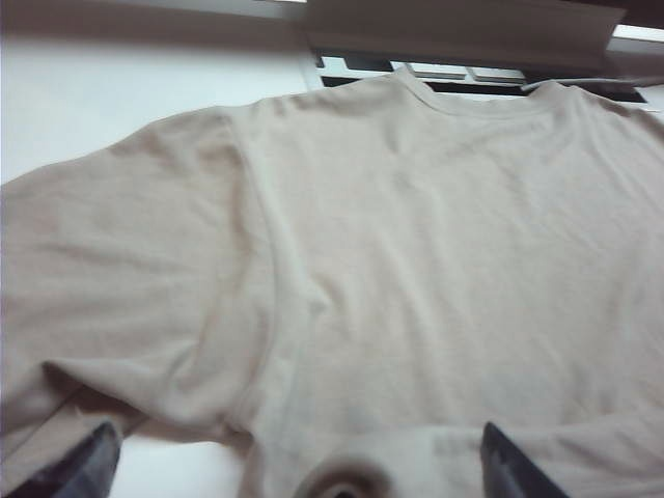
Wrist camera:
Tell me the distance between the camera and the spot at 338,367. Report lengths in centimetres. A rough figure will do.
25 centimetres
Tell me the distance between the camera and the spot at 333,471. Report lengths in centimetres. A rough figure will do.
15 centimetres
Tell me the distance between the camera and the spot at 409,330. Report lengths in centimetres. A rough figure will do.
27 centimetres
